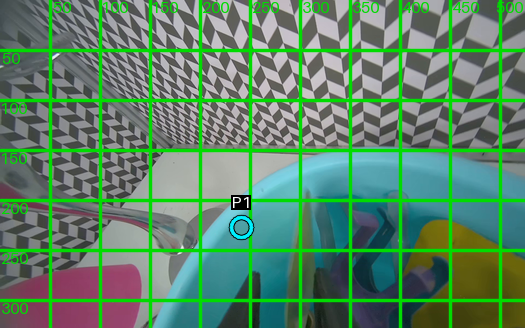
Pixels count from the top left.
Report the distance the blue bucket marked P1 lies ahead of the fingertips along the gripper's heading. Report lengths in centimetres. 3.7 cm
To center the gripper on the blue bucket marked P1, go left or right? Left
